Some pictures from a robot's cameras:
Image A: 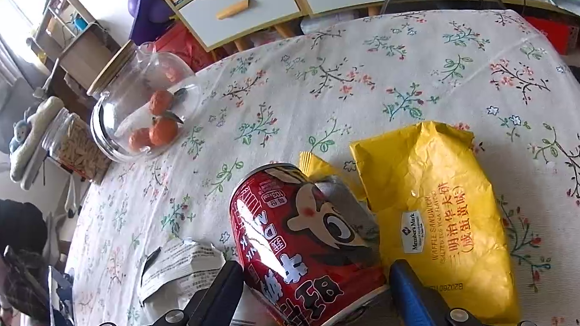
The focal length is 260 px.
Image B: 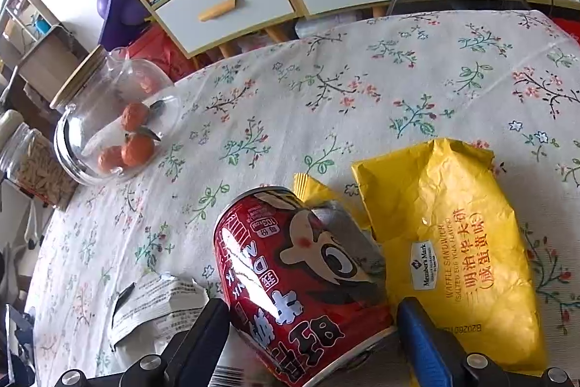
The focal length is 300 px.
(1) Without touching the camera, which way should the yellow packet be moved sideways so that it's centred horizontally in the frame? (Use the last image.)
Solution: left
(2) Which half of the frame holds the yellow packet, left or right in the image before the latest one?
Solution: right
